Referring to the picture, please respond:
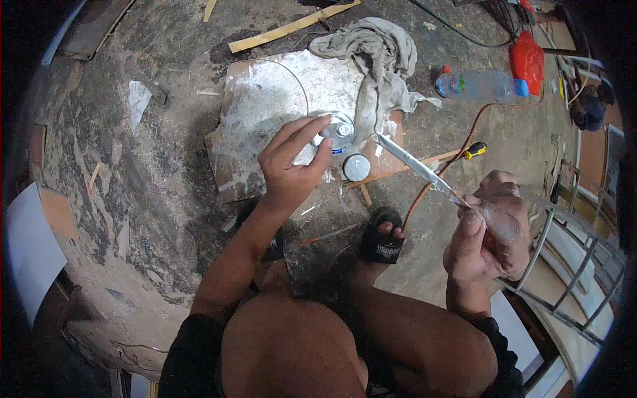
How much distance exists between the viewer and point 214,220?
1.368 feet

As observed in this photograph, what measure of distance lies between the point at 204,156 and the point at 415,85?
1.587 ft

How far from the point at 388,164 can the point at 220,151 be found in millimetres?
357

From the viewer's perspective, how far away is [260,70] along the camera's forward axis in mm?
309

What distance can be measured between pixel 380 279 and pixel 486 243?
0.514 m

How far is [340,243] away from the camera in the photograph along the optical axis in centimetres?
50.2

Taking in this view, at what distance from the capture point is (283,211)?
0.282 meters

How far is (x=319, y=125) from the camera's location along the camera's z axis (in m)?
0.225

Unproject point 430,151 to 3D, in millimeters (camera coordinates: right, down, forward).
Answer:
(274, -131, 446)

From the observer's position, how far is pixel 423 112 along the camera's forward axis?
0.402 m

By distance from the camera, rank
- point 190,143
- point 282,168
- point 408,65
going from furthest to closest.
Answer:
point 190,143 → point 408,65 → point 282,168

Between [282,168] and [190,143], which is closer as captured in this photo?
[282,168]

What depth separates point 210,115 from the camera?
0.331 meters

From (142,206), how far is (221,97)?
315mm

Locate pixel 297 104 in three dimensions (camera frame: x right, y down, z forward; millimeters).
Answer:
(-46, -188, 353)

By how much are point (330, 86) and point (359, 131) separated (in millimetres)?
107

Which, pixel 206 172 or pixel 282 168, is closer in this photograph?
pixel 282 168

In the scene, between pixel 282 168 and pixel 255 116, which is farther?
pixel 255 116

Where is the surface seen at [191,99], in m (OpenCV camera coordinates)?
(-0.260, -0.208, 0.308)

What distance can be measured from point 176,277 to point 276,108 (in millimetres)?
504

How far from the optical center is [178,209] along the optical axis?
0.387 meters

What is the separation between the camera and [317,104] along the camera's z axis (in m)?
0.361

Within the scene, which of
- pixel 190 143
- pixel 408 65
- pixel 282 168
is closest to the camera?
pixel 282 168
